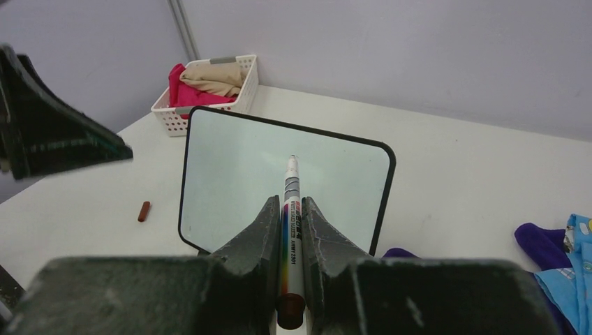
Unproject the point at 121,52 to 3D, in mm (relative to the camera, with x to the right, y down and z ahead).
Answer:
(-461, -309, 796)

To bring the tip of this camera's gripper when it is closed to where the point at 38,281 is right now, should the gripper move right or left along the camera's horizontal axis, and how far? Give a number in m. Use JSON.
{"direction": "left", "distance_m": 0.027}

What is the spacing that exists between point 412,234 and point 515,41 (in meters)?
0.402

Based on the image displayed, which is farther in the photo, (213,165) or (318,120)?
(318,120)

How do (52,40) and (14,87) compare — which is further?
(52,40)

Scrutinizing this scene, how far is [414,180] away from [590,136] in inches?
13.95

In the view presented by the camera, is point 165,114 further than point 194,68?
No

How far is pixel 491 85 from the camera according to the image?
0.597 metres

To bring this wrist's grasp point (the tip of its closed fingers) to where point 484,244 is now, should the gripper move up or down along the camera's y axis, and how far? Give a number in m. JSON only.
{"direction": "down", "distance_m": 0.090}

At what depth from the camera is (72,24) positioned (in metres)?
0.688

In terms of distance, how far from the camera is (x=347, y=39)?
2.279 ft

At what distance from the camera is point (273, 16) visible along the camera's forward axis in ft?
2.482

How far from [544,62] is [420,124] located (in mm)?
230

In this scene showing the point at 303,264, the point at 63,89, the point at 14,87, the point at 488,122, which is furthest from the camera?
the point at 63,89

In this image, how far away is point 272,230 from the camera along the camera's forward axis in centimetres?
9.8

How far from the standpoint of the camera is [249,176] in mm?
386

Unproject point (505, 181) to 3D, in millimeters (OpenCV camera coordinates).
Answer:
(356, 21, 506)

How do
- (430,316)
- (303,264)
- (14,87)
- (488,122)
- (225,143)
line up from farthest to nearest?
(488,122)
(225,143)
(14,87)
(303,264)
(430,316)

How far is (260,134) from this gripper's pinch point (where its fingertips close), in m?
0.234

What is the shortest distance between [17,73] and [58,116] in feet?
0.122

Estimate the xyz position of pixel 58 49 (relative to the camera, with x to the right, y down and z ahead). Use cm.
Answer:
(-53.5, -26.9, 67.7)

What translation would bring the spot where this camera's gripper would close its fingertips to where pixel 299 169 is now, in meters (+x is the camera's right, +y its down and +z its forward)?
(0.008, -0.015, 0.199)

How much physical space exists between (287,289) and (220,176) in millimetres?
331

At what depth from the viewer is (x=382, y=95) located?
734 mm

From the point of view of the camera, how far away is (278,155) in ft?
1.185

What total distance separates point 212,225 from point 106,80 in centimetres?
60.4

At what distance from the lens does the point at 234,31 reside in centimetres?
84.7
